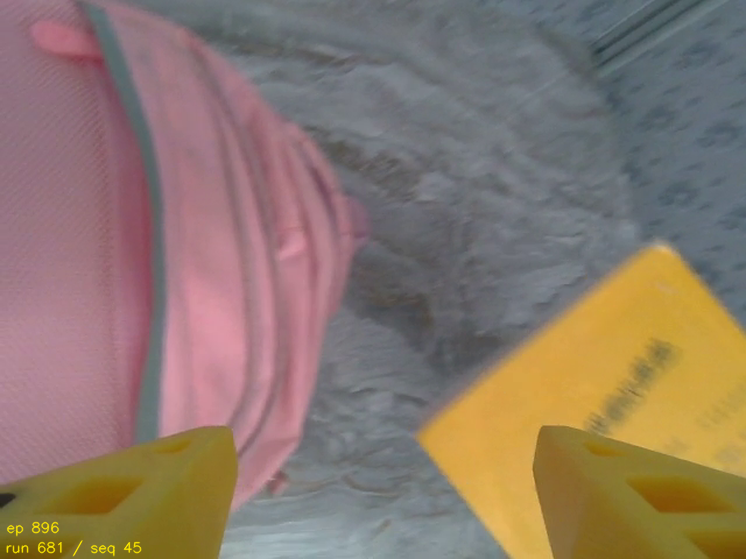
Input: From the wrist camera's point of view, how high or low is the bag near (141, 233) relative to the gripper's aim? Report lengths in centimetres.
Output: up: 1.0
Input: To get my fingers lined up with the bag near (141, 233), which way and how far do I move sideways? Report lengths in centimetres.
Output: left: 9.8
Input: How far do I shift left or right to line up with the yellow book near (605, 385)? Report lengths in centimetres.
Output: right: 9.6
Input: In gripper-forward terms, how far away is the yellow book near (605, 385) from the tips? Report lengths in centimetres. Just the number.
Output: 9.1
